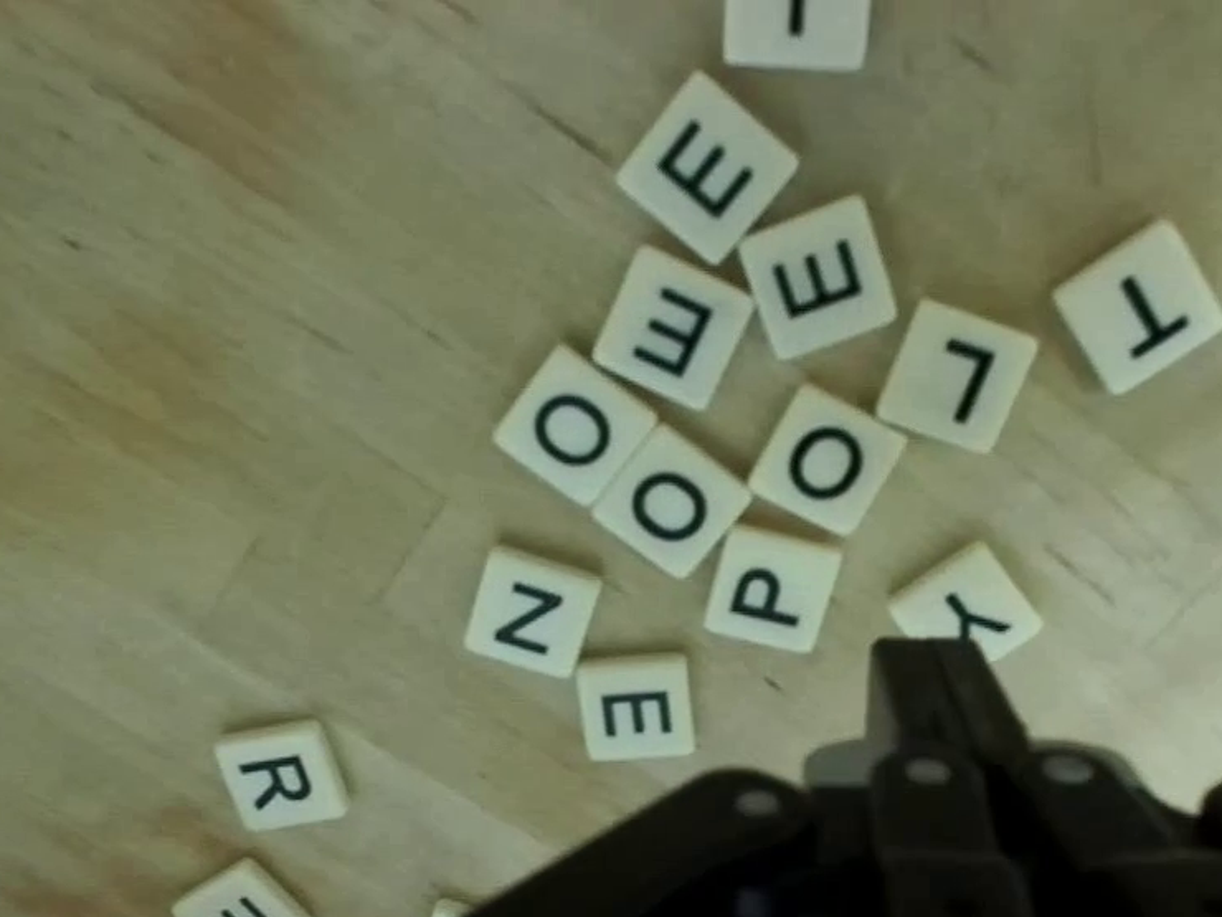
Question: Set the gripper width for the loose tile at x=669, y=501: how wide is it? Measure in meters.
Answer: 0.018

